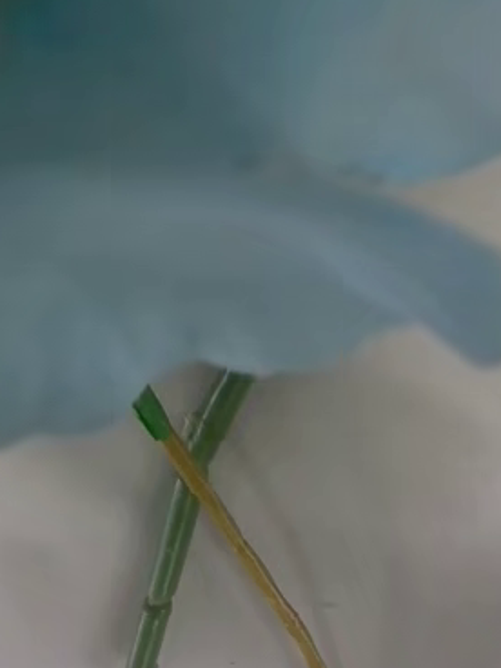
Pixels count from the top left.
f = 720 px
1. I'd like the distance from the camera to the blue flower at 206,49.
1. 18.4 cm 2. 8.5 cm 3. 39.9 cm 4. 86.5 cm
2. 8.5 cm
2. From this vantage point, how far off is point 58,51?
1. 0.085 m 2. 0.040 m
1. 0.085 m
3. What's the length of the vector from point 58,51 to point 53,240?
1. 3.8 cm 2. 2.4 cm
2. 2.4 cm
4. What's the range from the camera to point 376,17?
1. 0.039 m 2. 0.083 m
2. 0.083 m
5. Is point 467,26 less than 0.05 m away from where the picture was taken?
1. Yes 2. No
2. No
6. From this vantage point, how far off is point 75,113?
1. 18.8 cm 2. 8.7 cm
2. 8.7 cm
